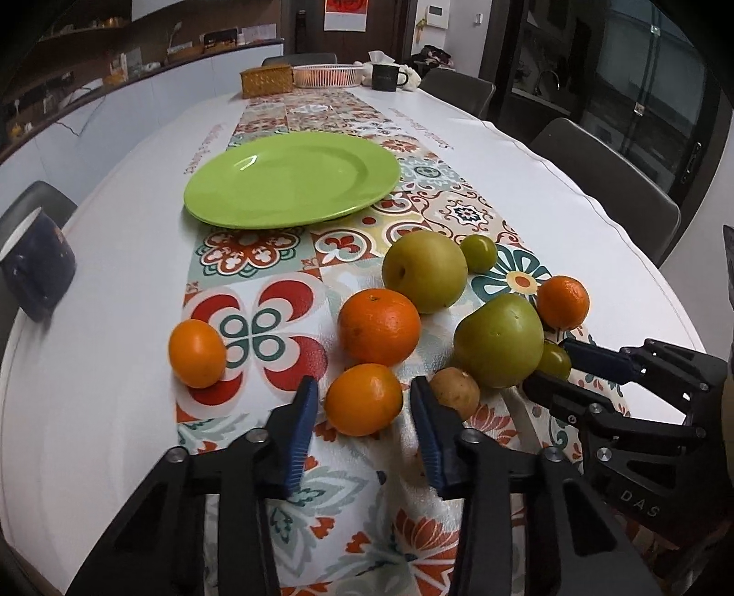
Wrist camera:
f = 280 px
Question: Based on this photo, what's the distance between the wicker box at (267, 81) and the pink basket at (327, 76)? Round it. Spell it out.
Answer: Nineteen centimetres

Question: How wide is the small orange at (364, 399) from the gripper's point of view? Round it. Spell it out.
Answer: Four centimetres

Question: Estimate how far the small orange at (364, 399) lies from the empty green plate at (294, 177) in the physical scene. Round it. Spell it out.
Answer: Twenty-four centimetres

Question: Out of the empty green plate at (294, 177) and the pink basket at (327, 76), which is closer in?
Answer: The empty green plate

